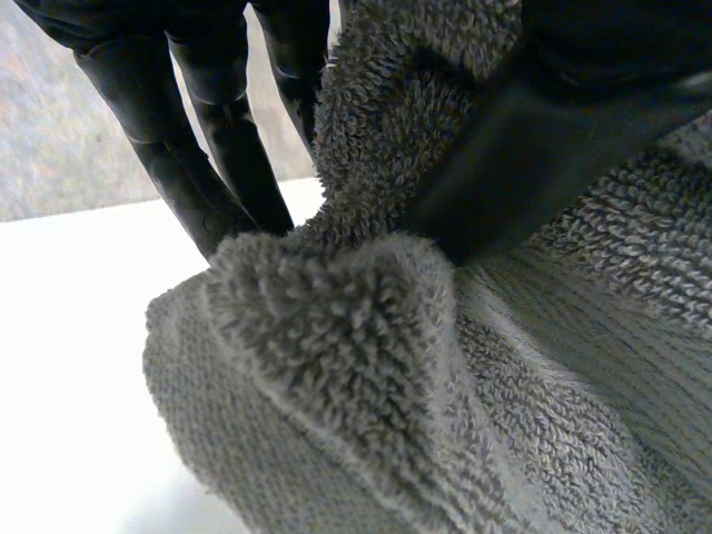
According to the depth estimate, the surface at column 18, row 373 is 31.6 cm from the camera.
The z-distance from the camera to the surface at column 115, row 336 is 35.3 cm.
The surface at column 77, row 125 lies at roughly 58.1 cm from the camera.
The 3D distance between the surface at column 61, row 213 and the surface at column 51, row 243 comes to 11.1 cm.
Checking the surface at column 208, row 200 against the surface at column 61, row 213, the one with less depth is the surface at column 208, row 200.
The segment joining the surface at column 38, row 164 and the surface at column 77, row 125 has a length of 7.4 cm.
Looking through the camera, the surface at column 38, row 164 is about 58.1 cm away.
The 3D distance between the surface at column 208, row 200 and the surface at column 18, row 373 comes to 29.4 cm.
